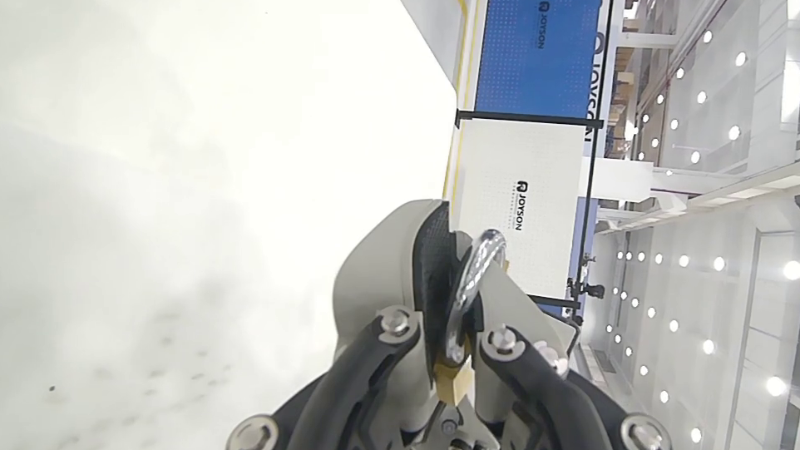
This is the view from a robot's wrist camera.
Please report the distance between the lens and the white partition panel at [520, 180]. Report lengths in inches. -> approximately 125.1 in
